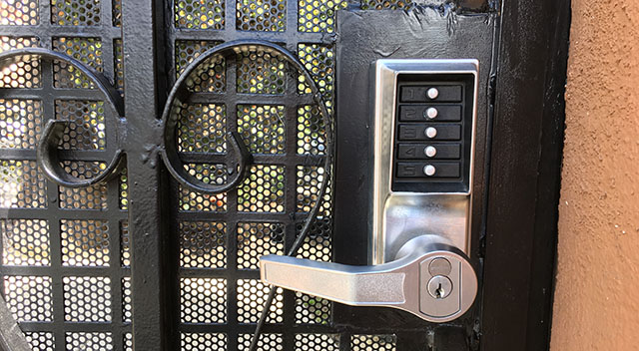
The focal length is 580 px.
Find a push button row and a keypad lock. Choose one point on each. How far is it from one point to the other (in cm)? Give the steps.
Push button row: at (428, 170), depth ≈ 41.7 cm
Keypad lock: at (409, 198), depth ≈ 42.4 cm
Difference in the image plane ≈ 2.5 cm
Depth difference = 42.4 - 41.7 = 0.7 cm
Straight-line distance = √(difference in the image plane² + depth difference²) = √(2.5² + 0.7²) = 2.6 cm
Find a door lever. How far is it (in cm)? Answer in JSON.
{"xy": [387, 283], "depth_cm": 40.8}
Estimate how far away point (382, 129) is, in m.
0.419
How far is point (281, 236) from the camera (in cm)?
48.9
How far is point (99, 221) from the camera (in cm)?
48.9
